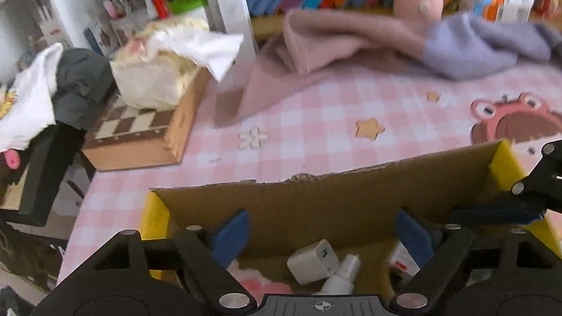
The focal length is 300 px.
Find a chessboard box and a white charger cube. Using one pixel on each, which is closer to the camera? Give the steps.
Chessboard box: pixel (160, 145), depth ~ 31.6 cm
White charger cube: pixel (315, 262), depth ~ 21.5 cm
Depths: 21.5 < 31.6
Closer: white charger cube
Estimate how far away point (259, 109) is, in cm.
38.6
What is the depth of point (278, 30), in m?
0.47
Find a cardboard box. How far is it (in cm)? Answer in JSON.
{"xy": [351, 209], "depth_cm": 20.1}
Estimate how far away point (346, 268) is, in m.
0.22
